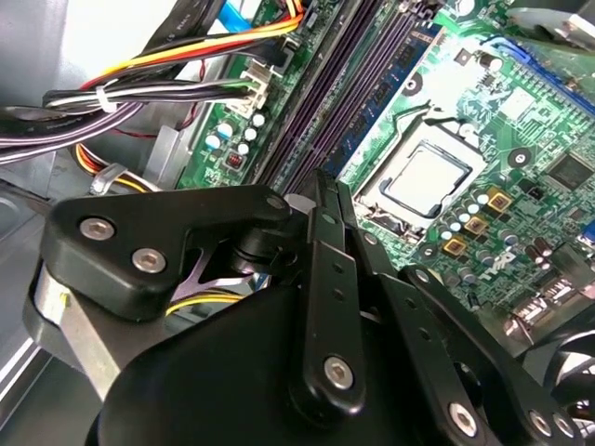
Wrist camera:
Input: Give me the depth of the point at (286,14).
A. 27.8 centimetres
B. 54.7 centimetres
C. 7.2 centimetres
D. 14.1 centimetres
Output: D. 14.1 centimetres
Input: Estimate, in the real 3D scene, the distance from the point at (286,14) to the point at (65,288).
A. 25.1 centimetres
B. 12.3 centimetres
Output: B. 12.3 centimetres
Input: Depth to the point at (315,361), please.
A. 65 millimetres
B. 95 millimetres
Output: A. 65 millimetres
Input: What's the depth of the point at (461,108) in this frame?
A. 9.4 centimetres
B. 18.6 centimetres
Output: B. 18.6 centimetres
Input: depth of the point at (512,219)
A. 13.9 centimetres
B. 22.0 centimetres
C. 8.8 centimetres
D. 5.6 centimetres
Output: B. 22.0 centimetres
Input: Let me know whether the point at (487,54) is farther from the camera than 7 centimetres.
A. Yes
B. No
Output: A. Yes
